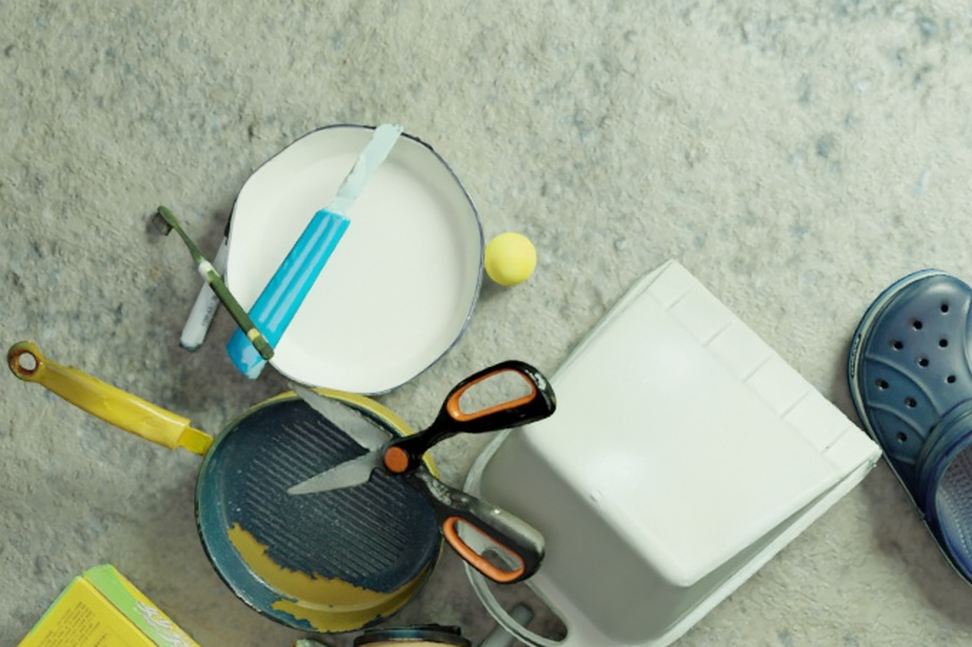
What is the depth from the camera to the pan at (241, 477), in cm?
100.5
